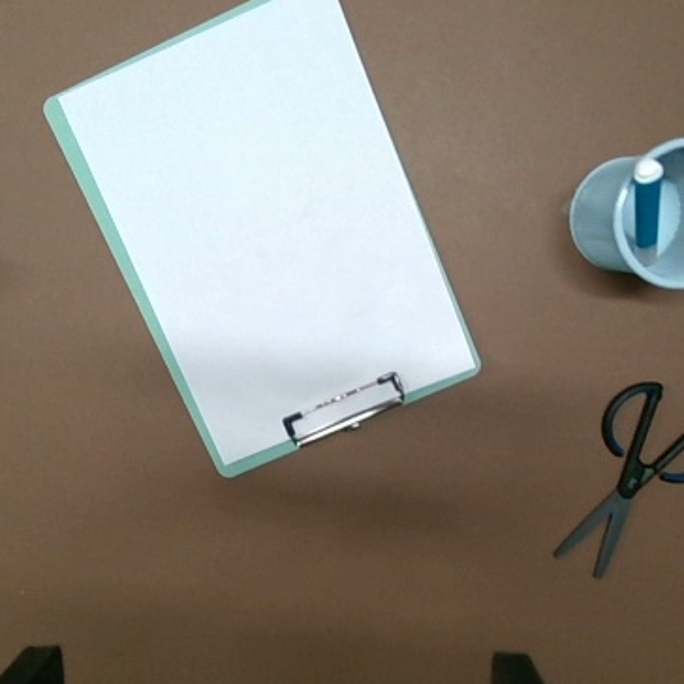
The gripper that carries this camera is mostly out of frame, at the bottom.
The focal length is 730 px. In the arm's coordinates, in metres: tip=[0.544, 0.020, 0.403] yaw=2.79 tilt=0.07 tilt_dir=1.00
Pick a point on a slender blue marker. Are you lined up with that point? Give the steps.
Slender blue marker: pixel (647, 177)
Where the gripper would land: (320, 384)
Offset right in the image ≈ 0.192 m
Offset up in the image ≈ 0.139 m
Image right, in the arm's axes = (cos(yaw), sin(yaw)) = (cos(2.79), sin(2.79)) = (-0.939, 0.344)
Image up, in the arm's axes = (-sin(yaw), cos(yaw)) = (-0.344, -0.939)
Move = offset right × image right + offset up × image up = 0.192 × (-0.939, 0.344) + 0.139 × (-0.344, -0.939) = (-0.228, -0.064) m
Target = tip + move = (0.544, 0.020) + (-0.228, -0.064) = (0.316, -0.044) m
Distance to move = √((-0.228)² + (-0.064)²) = 0.237 m
Lined up (within 0.02 m)? 0.237 ≥ 0.02, so no
